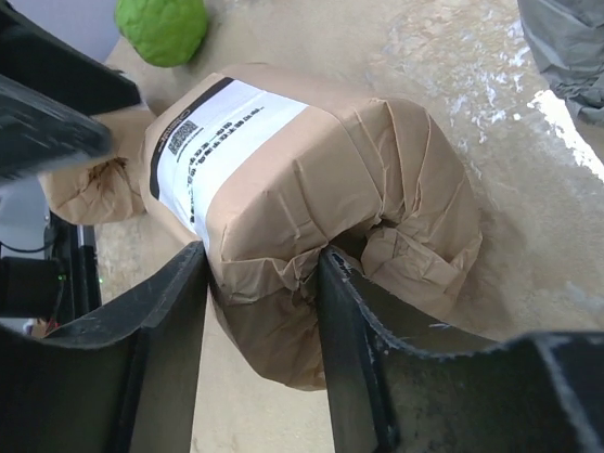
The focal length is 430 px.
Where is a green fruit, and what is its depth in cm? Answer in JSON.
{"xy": [162, 18], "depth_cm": 33.5}
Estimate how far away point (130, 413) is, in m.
0.06
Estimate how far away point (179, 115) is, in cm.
17.4
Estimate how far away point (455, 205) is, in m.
0.14
